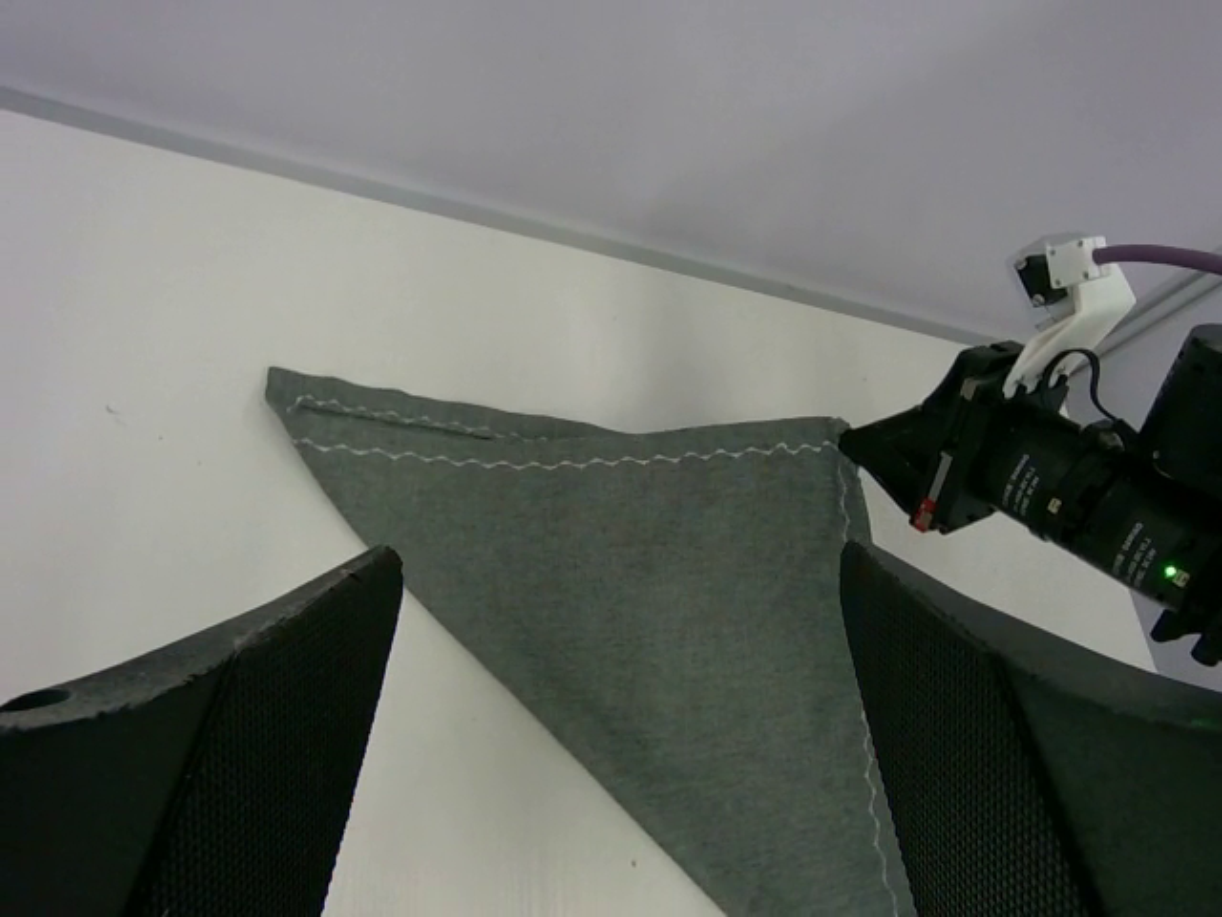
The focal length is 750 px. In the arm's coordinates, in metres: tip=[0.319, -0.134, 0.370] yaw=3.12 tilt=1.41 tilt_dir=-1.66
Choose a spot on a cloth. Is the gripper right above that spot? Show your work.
Cloth: at (642, 583)
Going straight down, the gripper lands at: (389, 772)
Gap right in the image ≈ 0.162 m
Gap up in the image ≈ 0.137 m
Image right, in the arm's axes = (cos(yaw), sin(yaw)) = (cos(3.12), sin(3.12)) = (-1.000, 0.022)
Image up, in the arm's axes = (-sin(yaw), cos(yaw)) = (-0.022, -1.000)
Move = gap right * image right + gap up * image up = 0.162 * (-1.000, 0.022) + 0.137 * (-0.022, -1.000) = (-0.165, -0.133) m
Goal = tip + move = (0.319, -0.134) + (-0.165, -0.133) = (0.154, -0.267) m
Distance to move = sqrt((-0.165)^2 + (-0.133)^2) = 0.212 m
Lined up (within 0.02 m)? 0.212 >= 0.02, so no
